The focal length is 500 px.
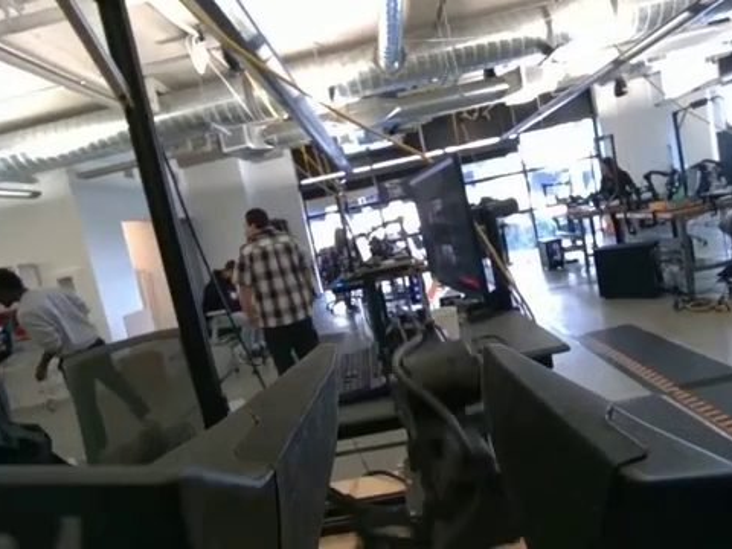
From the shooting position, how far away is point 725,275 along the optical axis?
4.794m

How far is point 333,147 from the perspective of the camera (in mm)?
5488

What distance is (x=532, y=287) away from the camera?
6.190 metres

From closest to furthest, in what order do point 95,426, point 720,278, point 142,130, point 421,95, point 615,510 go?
point 615,510, point 142,130, point 95,426, point 720,278, point 421,95

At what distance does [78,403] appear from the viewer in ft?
5.714

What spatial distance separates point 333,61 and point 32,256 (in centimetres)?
364.4

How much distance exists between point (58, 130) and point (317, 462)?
18.636ft

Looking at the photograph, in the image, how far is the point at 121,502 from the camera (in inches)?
1.41

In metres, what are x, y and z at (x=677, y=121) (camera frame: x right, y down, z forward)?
(3.379, -1.661, 5.355)

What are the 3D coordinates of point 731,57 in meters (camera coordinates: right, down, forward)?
(3.851, -2.291, 5.206)

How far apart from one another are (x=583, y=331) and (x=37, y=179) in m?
5.649

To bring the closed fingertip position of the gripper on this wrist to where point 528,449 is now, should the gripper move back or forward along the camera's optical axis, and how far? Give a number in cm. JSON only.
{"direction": "back", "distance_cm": 2.4}

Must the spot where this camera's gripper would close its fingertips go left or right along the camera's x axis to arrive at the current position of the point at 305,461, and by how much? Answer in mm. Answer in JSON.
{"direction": "left", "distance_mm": 20}

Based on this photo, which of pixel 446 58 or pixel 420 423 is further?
pixel 446 58

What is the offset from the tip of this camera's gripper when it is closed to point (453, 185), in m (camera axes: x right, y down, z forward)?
(0.207, -0.242, 1.137)

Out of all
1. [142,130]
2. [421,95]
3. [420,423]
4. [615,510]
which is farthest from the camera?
[421,95]

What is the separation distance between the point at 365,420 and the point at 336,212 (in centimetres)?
473.8

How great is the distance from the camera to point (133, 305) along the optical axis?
18.145 ft

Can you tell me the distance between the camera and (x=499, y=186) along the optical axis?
5.940 m

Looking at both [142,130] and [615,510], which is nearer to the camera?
[615,510]

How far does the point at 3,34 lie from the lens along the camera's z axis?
3.009m

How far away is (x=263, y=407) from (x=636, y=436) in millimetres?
53

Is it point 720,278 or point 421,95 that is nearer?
point 720,278

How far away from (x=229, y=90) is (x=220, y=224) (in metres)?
1.630

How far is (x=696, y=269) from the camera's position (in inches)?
194.89

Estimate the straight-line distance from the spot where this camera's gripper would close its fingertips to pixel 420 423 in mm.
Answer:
335

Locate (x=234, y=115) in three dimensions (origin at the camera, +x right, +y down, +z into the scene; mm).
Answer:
(-1327, -1600, 5021)
